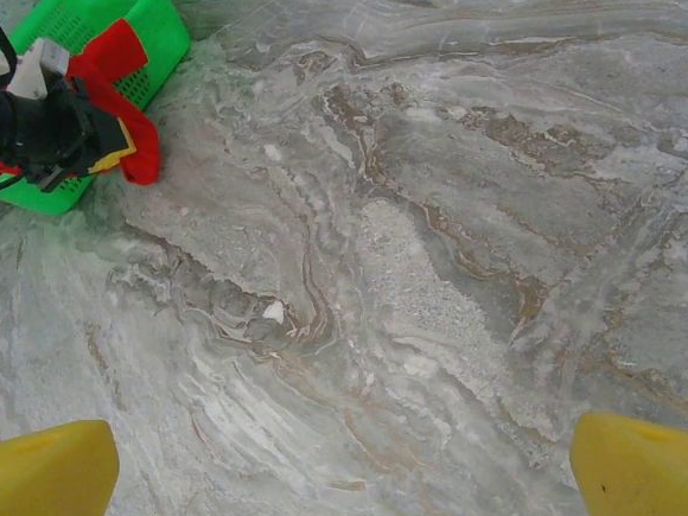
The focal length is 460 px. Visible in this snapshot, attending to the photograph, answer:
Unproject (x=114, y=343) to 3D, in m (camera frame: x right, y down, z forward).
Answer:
(-0.223, 0.083, 0.445)

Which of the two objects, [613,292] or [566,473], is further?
[613,292]

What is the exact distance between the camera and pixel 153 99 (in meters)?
0.62

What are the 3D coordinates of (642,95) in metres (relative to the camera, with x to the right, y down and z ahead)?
(0.222, -0.121, 0.345)

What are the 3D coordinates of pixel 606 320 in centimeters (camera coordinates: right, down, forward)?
(16.3, 3.9, 28.7)

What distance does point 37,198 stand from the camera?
0.53 metres

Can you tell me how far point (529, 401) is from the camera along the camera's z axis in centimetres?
28.4

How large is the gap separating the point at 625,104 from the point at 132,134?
470mm

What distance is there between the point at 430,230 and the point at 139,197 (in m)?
0.35

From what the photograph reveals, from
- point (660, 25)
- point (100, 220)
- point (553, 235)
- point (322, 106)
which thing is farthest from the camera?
point (100, 220)

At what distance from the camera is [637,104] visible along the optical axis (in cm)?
34.3

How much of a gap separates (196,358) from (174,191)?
0.678 feet

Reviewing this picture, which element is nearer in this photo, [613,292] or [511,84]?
[613,292]

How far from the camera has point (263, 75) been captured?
1.784 feet

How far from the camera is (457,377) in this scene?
1.007ft

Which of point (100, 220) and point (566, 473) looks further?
point (100, 220)

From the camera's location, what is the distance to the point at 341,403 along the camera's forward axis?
1.084 feet

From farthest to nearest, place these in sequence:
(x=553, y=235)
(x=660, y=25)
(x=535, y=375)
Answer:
(x=660, y=25) → (x=553, y=235) → (x=535, y=375)

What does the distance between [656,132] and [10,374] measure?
63.7 cm

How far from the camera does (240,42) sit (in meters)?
0.60

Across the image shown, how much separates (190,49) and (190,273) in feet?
1.20

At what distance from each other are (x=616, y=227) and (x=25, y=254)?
0.64 meters

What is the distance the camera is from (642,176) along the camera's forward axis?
0.32 meters
